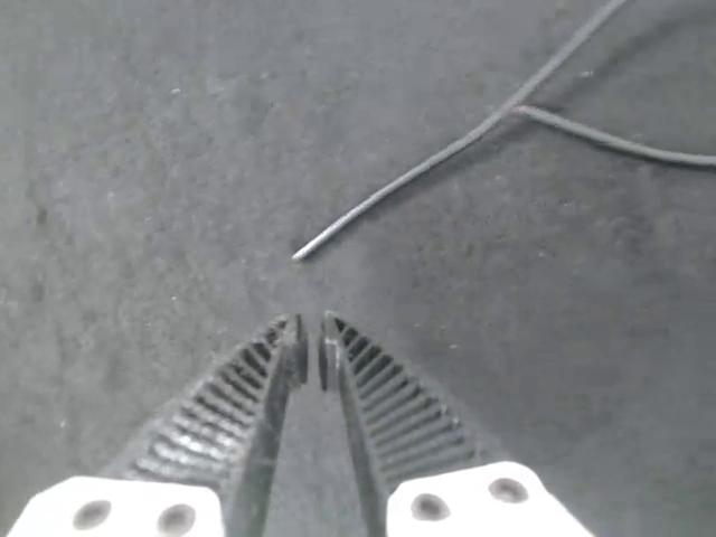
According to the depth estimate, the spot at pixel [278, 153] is 0.156 m from the camera.
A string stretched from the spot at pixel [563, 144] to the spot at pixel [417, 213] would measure 0.042 m.
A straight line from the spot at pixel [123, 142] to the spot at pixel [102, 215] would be 0.025 m long.
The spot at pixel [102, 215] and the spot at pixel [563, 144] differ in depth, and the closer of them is the spot at pixel [563, 144].
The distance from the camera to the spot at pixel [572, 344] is 0.134 m.
